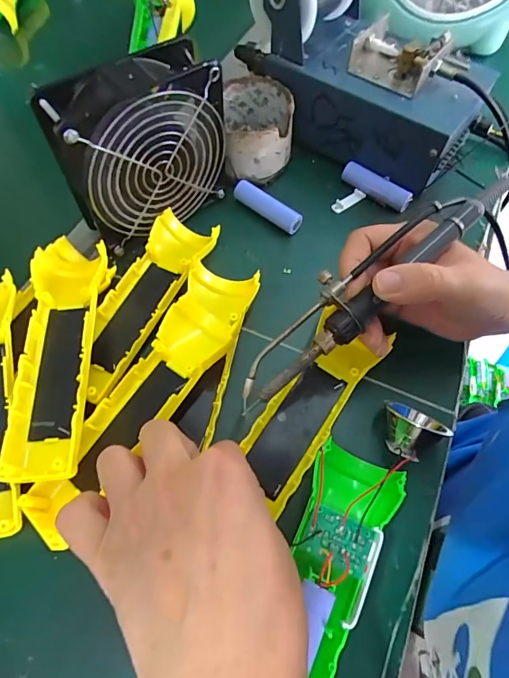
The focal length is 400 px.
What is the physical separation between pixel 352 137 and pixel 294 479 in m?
0.299

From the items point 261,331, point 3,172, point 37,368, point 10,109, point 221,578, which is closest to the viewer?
point 221,578

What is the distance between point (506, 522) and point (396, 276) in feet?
0.428

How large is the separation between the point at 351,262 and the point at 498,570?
0.167 metres

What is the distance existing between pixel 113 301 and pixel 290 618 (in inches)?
9.19

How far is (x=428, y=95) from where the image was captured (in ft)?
1.088

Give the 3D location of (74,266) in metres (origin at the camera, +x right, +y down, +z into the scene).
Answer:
(-0.138, -0.055, 0.307)

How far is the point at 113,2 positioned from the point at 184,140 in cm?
52.3

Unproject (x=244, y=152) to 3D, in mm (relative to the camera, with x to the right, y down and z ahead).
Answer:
(-8, -160, 342)

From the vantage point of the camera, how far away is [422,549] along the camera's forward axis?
238 millimetres

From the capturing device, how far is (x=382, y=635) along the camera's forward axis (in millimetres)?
220

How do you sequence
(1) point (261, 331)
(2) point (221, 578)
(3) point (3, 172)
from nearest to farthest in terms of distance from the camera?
(2) point (221, 578) → (1) point (261, 331) → (3) point (3, 172)

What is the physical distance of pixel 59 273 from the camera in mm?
301

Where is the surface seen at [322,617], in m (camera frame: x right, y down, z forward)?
(0.034, 0.138, 0.198)

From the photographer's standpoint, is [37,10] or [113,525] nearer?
[113,525]

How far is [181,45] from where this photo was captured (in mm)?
274

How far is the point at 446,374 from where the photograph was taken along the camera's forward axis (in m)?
0.293

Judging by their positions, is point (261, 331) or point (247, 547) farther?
point (261, 331)

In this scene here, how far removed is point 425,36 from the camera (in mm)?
478

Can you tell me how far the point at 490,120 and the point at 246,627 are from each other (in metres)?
0.435

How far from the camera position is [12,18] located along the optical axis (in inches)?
19.57

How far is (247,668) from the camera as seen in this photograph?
12.6 centimetres

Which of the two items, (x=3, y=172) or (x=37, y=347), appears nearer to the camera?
(x=37, y=347)
